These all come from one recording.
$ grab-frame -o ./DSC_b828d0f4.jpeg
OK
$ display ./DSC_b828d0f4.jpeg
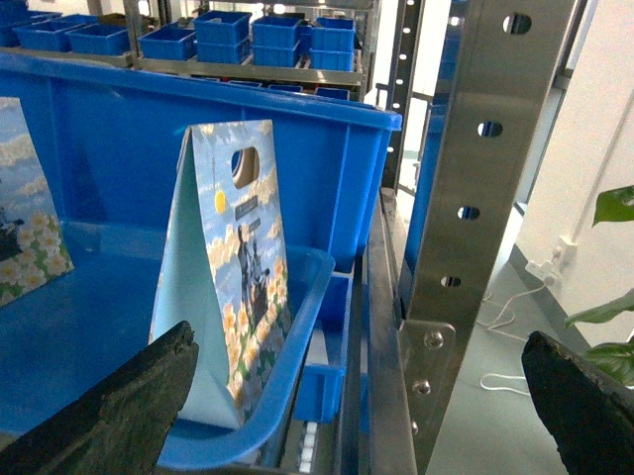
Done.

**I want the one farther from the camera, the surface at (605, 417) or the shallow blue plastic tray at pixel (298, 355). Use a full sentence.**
Depth comparison of the surface at (605, 417) and the shallow blue plastic tray at pixel (298, 355): the farther is the shallow blue plastic tray at pixel (298, 355).

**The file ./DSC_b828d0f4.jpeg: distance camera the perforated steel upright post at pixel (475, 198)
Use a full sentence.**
Looking through the camera, the perforated steel upright post at pixel (475, 198) is about 227 mm away.

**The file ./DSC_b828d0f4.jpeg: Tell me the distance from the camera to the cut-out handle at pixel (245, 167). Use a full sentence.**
The cut-out handle at pixel (245, 167) appears at a camera distance of 222 mm.

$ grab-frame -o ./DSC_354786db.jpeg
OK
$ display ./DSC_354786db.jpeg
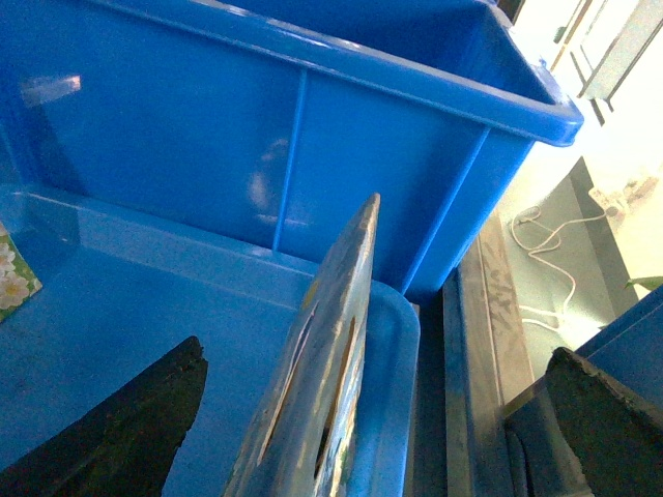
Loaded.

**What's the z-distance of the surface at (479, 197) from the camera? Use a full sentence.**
In camera coordinates, the surface at (479, 197) has a depth of 246 mm.

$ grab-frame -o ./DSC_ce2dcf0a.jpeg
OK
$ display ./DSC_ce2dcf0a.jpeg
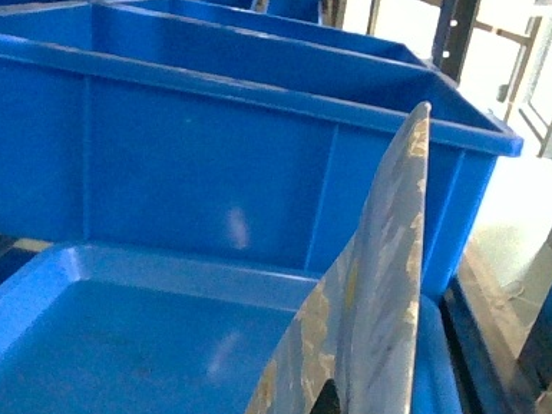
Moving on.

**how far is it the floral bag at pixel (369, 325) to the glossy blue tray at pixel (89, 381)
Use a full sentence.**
The floral bag at pixel (369, 325) and the glossy blue tray at pixel (89, 381) sit about 311 mm from each other.

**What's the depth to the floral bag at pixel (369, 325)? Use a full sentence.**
The picture puts the floral bag at pixel (369, 325) at a depth of 84 mm.

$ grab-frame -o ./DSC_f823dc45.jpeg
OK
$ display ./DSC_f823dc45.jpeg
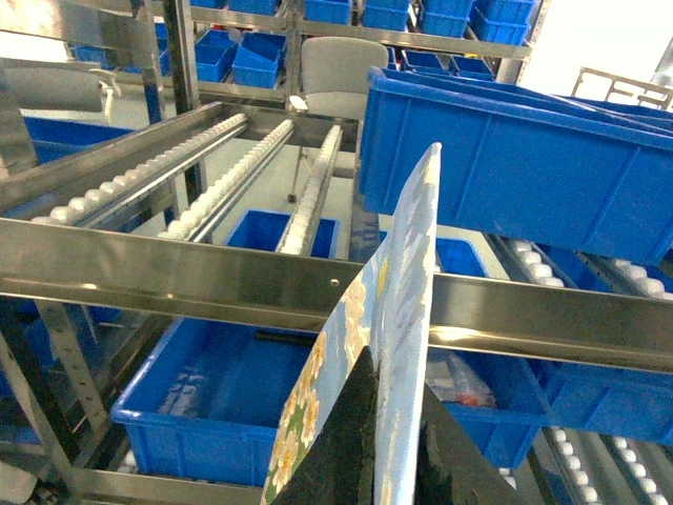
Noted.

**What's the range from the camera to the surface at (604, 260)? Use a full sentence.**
The distance between the lens and the surface at (604, 260) is 639 mm.

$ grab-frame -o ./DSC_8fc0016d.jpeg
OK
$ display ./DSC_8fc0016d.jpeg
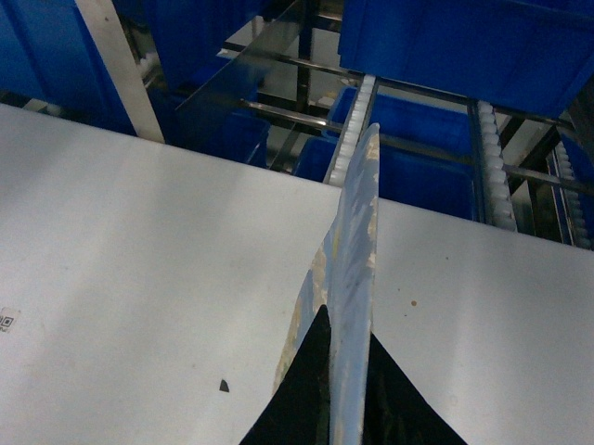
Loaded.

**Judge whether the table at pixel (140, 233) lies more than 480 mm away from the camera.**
nope

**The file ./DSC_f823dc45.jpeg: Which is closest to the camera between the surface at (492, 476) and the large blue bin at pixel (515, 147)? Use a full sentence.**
For the surface at (492, 476) versus the large blue bin at pixel (515, 147), closer to the camera is the surface at (492, 476).

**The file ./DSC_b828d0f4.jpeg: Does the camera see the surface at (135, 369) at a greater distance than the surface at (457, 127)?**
nope

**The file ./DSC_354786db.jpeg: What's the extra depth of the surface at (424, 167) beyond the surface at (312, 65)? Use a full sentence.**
From the viewpoint, the surface at (424, 167) is farther than the surface at (312, 65) by approximately 32 mm.

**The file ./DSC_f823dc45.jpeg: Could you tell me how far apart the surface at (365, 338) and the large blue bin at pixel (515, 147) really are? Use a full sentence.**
Measured in 3D, the distance from the surface at (365, 338) to the large blue bin at pixel (515, 147) is 486 mm.

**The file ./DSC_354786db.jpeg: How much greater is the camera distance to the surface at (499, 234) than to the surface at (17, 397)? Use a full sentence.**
Along the optical axis, the surface at (499, 234) is offset behind the surface at (17, 397) by 159 mm.

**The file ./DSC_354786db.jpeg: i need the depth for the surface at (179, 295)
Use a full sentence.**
In camera coordinates, the surface at (179, 295) has a depth of 287 mm.

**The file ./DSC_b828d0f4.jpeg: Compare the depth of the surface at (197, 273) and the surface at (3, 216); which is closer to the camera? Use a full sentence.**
Of the surface at (197, 273) and the surface at (3, 216), the lower depth value goes to the surface at (197, 273).

